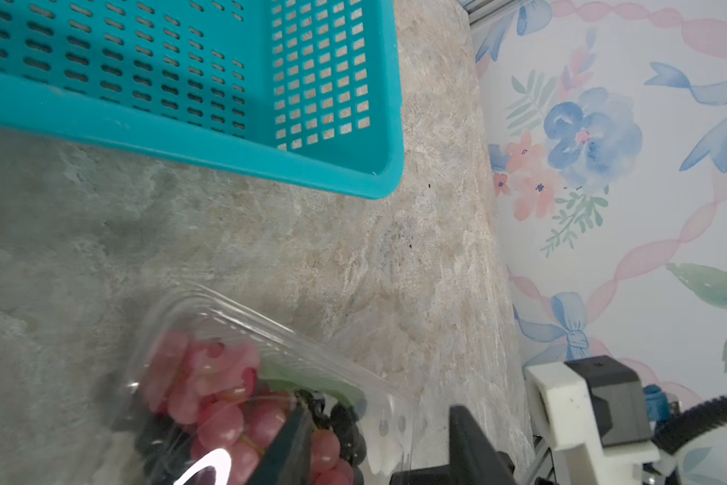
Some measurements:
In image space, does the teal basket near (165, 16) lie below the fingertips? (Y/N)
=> N.
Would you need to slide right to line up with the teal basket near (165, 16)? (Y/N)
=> N.
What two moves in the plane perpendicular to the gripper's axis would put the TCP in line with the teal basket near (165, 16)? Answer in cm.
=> Left: 13.7 cm, then up: 8.6 cm.
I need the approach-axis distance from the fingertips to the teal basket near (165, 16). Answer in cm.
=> 19.8 cm.
